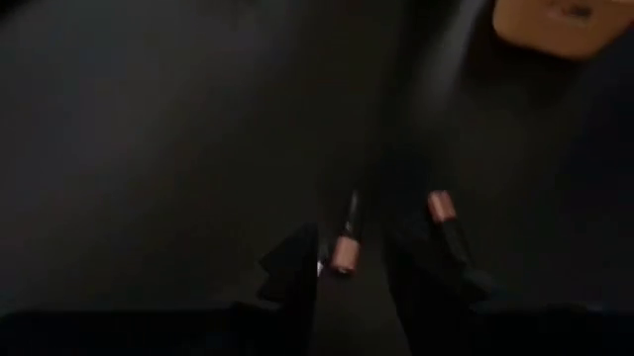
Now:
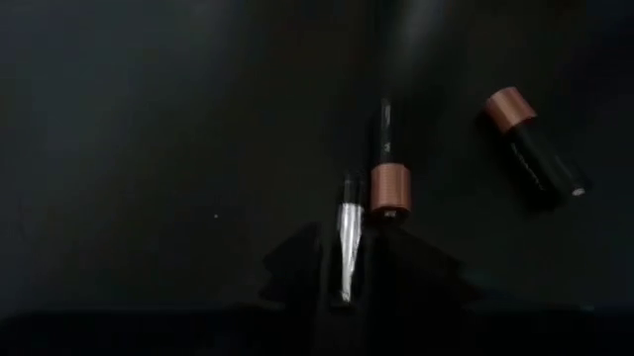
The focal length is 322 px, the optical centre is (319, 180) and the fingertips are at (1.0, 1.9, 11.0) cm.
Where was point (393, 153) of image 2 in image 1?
[353, 233]
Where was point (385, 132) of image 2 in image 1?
[350, 215]
